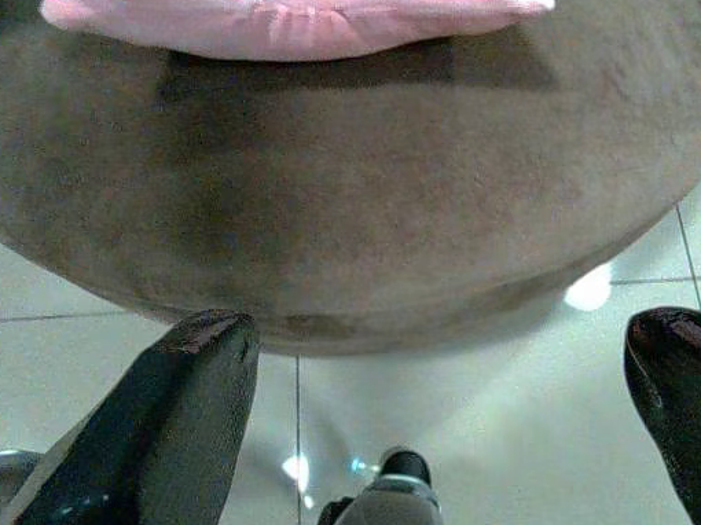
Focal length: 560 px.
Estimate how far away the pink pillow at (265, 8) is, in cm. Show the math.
Physical size ≈ 27.7 cm
Opposite edges: (41, 8), (551, 8)
Apparent size = 551 − 41 = 510 px
Depth = focal length × physical size ÷ apparent size = 560 × 27.7 ÷ 510 = 30.4 cm
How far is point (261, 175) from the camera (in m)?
0.40
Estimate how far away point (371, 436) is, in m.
0.72
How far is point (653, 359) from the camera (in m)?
0.09
